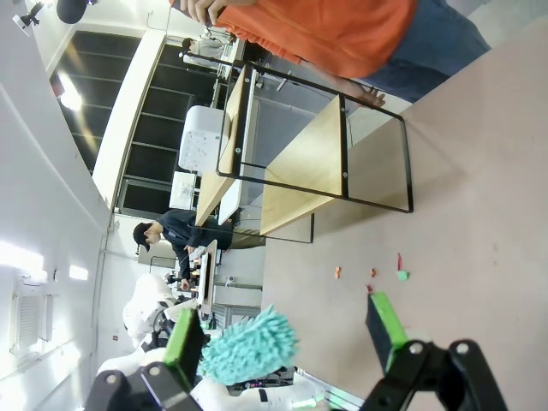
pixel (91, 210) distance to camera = 4.1 m
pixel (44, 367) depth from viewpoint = 2.4 m
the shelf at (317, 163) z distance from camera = 0.6 m
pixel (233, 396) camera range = 0.9 m
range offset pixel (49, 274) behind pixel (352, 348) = 2.1 m
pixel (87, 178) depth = 3.7 m
